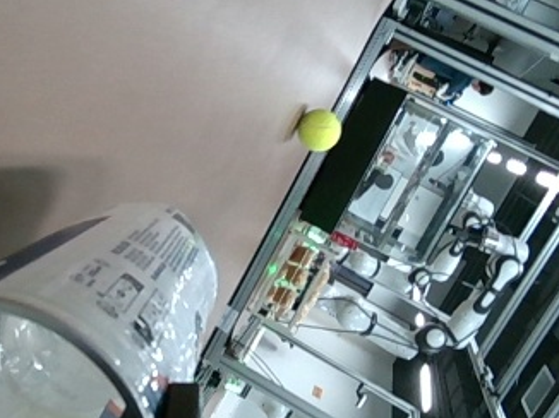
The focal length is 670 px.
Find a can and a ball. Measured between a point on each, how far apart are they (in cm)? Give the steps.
Can: at (21, 362), depth ≈ 21.6 cm
Ball: at (319, 127), depth ≈ 107.5 cm
Gap in the image plane ≈ 29.5 cm
Depth gap = 107.5 − 21.6 = 85.9 cm
Straight-line distance = √(gap in the image plane² + depth gap²) = √(29.5² + 85.9²) = 90.8 cm
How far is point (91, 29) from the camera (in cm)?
27.3
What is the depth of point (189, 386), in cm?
15.9
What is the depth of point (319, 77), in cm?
100.7
